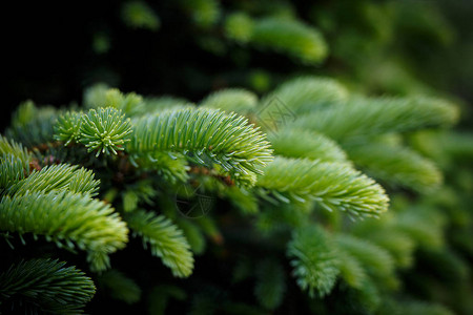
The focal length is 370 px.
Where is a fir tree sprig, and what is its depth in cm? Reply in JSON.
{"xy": [378, 117], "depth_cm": 21.7}
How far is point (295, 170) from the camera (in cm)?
16.9
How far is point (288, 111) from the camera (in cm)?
23.4
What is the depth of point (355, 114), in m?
0.219
